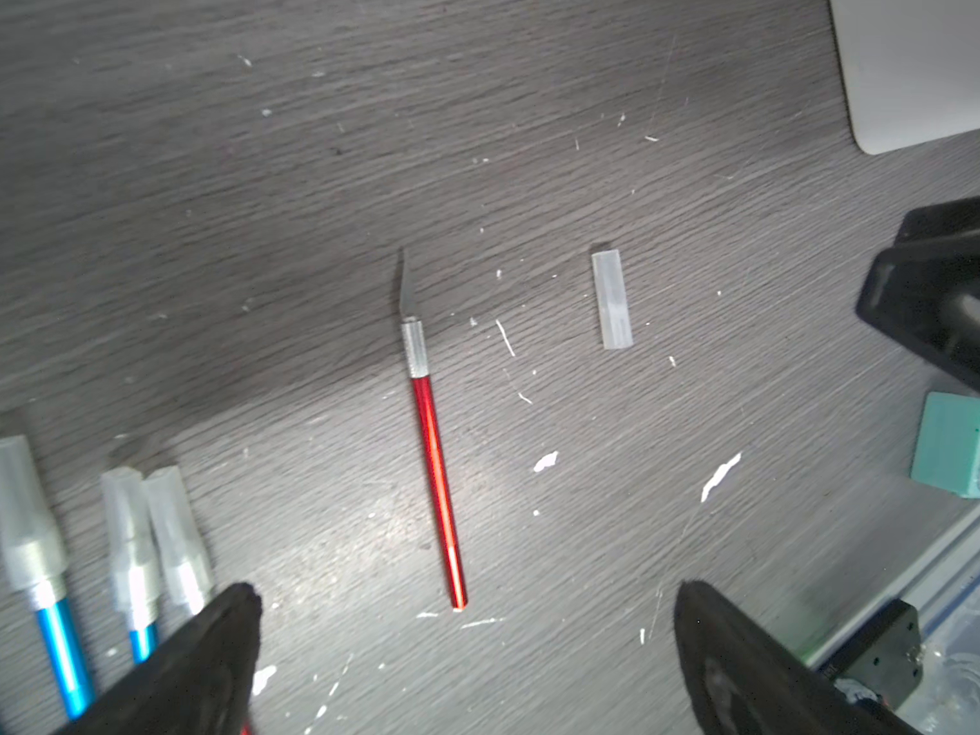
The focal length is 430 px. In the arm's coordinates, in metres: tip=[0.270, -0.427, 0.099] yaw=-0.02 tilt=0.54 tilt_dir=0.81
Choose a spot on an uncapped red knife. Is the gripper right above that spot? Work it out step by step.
Uncapped red knife: at (436, 489)
Going straight down, the gripper lands at: (381, 489)
Offset right in the picture ≈ 0.021 m
Offset up in the picture ≈ -0.002 m
Picture right, in the arm's axes = (cos(yaw), sin(yaw)) = (cos(-0.02), sin(-0.02)) = (1.000, -0.020)
Picture up, in the arm's axes = (-sin(yaw), cos(yaw)) = (0.020, 1.000)
Move = offset right * picture right + offset up * picture up = 0.021 * (1.000, -0.020) + (-0.002) * (0.020, 1.000) = (0.021, -0.002) m
Target = tip + move = (0.270, -0.427) + (0.021, -0.002) = (0.291, -0.429) m
Length of the move = sqrt(0.021^2 + (-0.002)^2) = 0.021 m
Lined up (within 0.02 m)? 0.021 >= 0.02, so no
